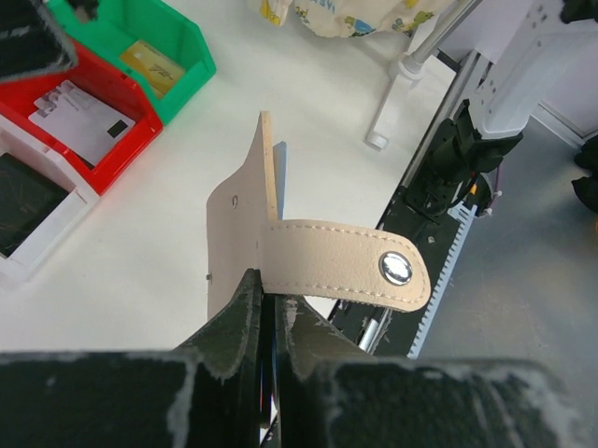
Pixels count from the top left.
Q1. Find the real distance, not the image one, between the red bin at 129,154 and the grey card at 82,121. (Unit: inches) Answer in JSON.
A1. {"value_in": 3.0}

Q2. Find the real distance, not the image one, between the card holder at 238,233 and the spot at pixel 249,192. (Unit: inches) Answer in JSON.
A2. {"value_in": 0.7}

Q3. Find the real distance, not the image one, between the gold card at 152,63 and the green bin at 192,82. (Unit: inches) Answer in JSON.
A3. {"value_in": 3.0}

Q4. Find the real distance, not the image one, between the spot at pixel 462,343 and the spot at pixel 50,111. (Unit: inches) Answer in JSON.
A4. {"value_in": 24.2}

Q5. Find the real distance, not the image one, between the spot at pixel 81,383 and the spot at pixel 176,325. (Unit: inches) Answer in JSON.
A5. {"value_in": 17.7}

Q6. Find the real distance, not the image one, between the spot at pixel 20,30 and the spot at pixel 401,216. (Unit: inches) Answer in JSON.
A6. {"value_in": 20.3}

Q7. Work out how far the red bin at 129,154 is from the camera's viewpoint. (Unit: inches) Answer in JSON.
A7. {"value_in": 18.3}

